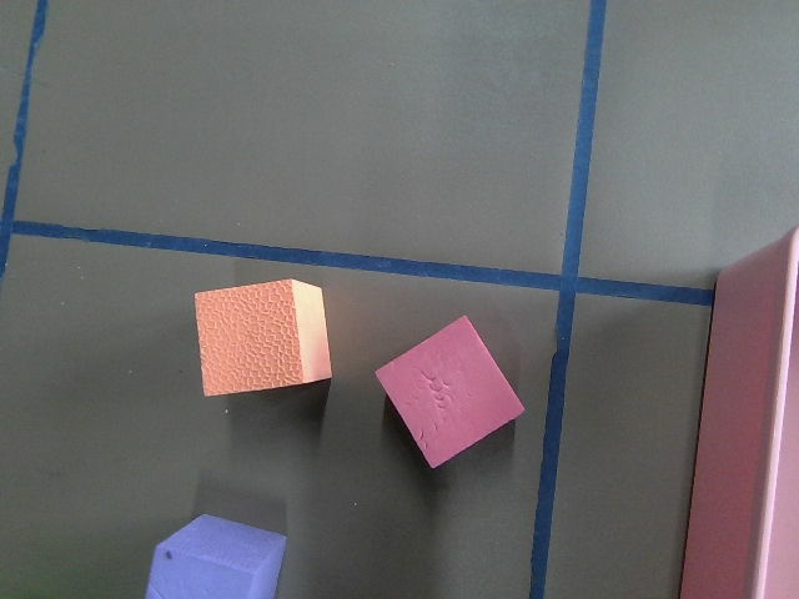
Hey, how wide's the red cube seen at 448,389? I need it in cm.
6.0
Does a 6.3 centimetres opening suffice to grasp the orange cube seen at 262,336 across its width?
No.
